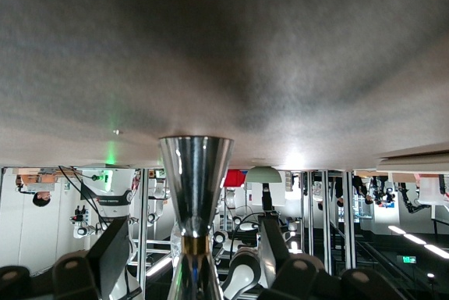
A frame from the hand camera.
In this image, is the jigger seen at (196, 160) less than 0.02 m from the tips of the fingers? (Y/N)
N

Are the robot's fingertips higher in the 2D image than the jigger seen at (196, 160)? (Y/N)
N

